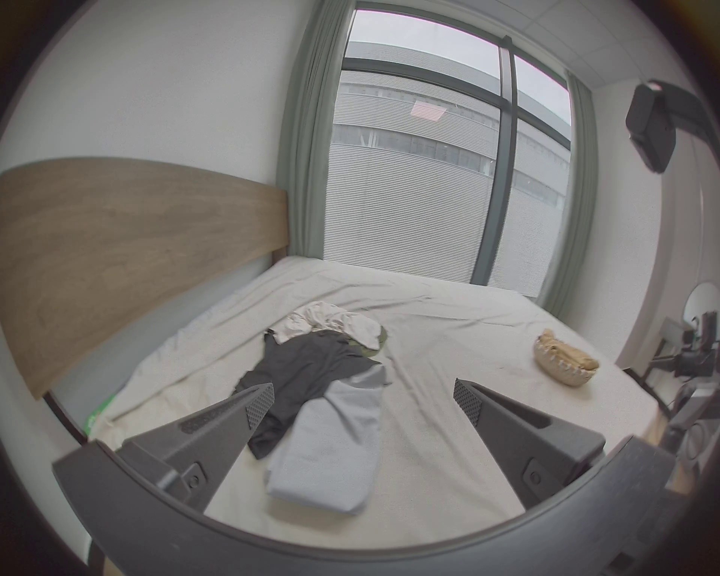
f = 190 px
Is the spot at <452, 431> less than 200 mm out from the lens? nope
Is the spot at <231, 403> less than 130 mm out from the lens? yep
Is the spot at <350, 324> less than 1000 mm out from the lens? yep
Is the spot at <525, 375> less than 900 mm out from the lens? yep
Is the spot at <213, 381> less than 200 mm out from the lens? nope
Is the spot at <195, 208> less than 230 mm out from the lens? nope
